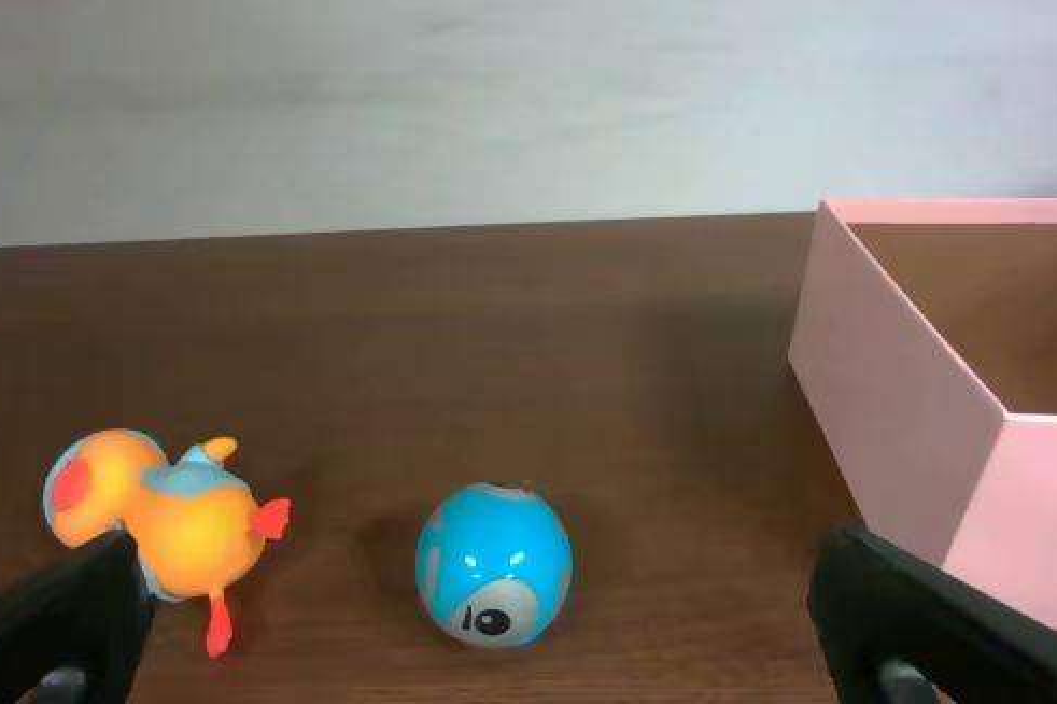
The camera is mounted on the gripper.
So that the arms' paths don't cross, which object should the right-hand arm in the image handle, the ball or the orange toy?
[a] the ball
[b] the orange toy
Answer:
a
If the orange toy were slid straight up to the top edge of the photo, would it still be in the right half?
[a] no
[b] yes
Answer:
a
